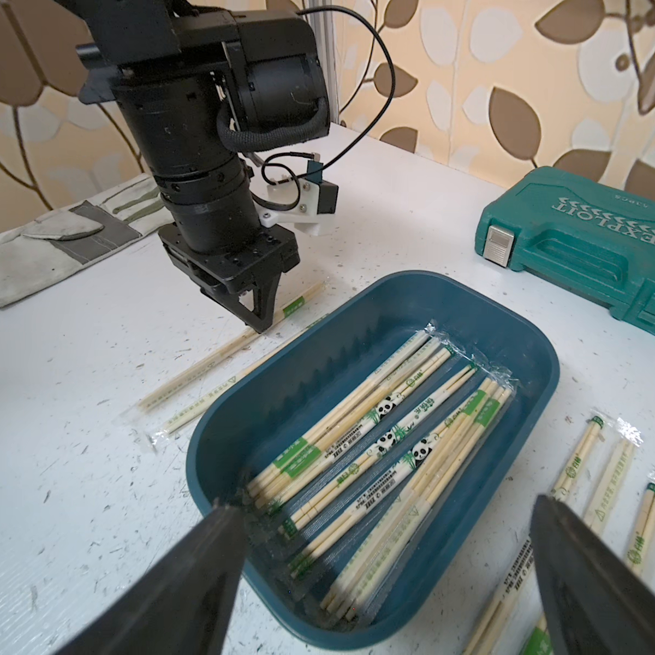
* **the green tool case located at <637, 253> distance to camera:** 0.392m
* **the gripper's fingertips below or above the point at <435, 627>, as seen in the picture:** above
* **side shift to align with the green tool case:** right: 0.271m
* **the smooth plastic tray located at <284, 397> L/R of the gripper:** left
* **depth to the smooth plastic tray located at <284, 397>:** 0.288m
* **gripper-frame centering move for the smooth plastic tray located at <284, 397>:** left: 0.077m and down: 0.090m
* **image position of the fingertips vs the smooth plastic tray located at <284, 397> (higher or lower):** lower
